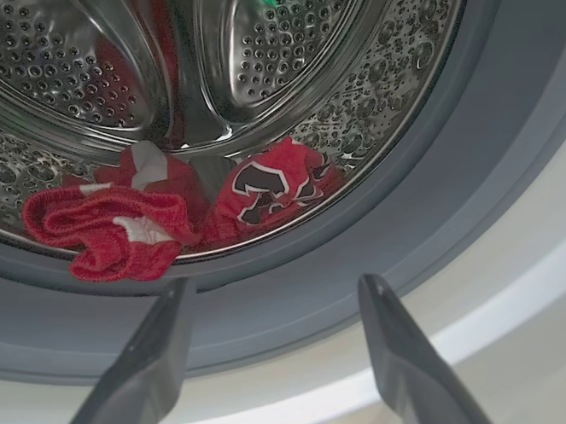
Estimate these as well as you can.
sensor-to-point at (547,227) distance = 22.2 cm
estimated depth of the clothes @ (113,228) = 23.9 cm
shallower of the point at (563,32) and the point at (559,221) = the point at (563,32)
the point at (563,112) depth estimate = 16.2 cm
estimated depth of the point at (446,141) = 19.9 cm
